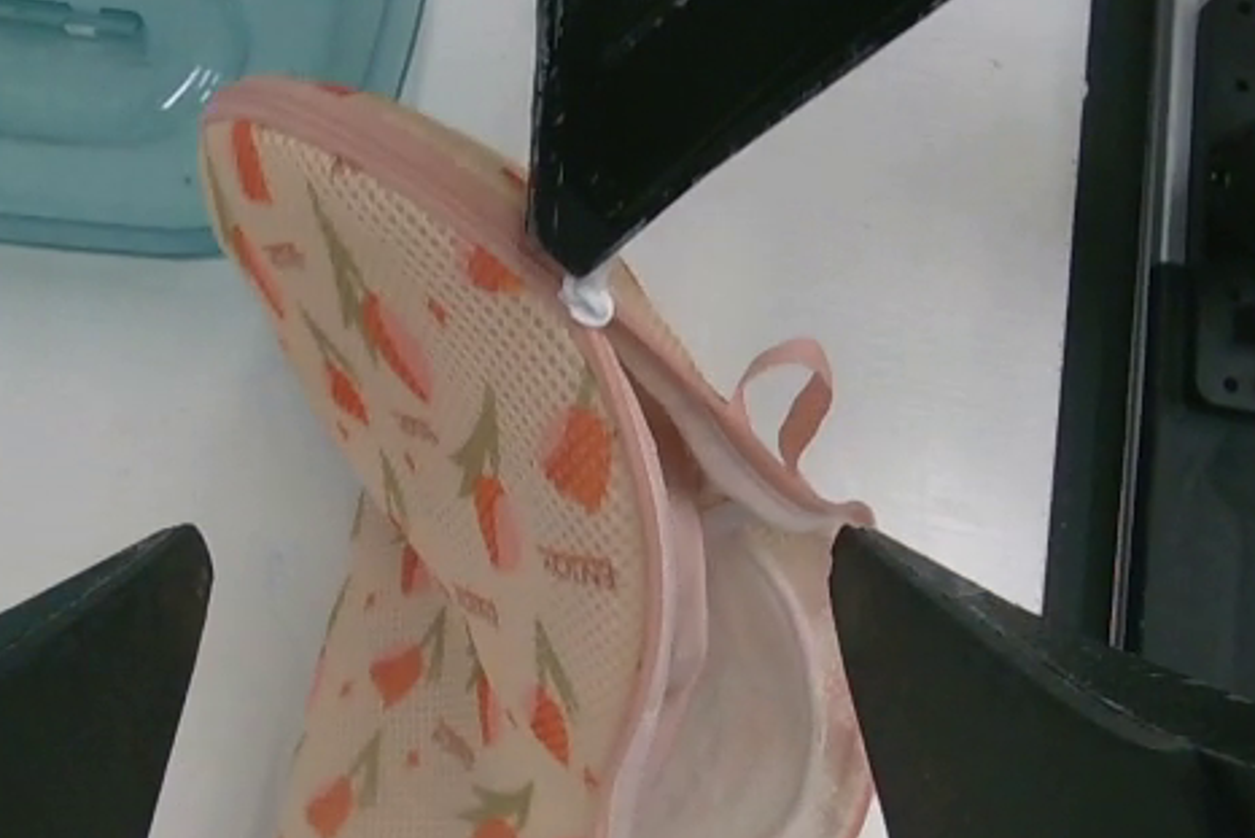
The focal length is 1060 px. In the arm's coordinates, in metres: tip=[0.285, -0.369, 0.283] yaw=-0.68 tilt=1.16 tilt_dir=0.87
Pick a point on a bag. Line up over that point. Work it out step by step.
Bag: pixel (583, 710)
Going straight down, the gripper lands at: (506, 622)
Error right in the image ≈ 0.017 m
Error up in the image ≈ -0.020 m
Image right, in the arm's axes = (cos(yaw), sin(yaw)) = (cos(-0.68), sin(-0.68)) = (0.778, -0.629)
Image up, in the arm's axes = (-sin(yaw), cos(yaw)) = (0.629, 0.778)
Move = error right × image right + error up × image up = 0.017 × (0.778, -0.629) + (-0.020) × (0.629, 0.778) = (0.001, -0.026) m
New position = tip + move = (0.285, -0.369) + (0.001, -0.026) = (0.286, -0.395) m
Distance to move = √(0.001² + (-0.026)²) = 0.026 m
Lined up before the move (within 0.02 m)? 0.026 ≥ 0.02, so no
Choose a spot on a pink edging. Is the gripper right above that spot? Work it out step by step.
Pink edging: pixel (308, 111)
Going straight down, the gripper lands at: (506, 622)
Error right in the image ≈ -0.044 m
Error up in the image ≈ 0.104 m
Image right, in the arm's axes = (cos(yaw), sin(yaw)) = (cos(-0.68), sin(-0.68)) = (0.778, -0.629)
Image up, in the arm's axes = (-sin(yaw), cos(yaw)) = (0.629, 0.778)
Move = error right × image right + error up × image up = -0.044 × (0.778, -0.629) + 0.104 × (0.629, 0.778) = (0.031, 0.109) m
New position = tip + move = (0.285, -0.369) + (0.031, 0.109) = (0.316, -0.260) m
Distance to move = √(0.031² + 0.109²) = 0.113 m
Lined up (within 0.02 m)? 0.113 ≥ 0.02, so no
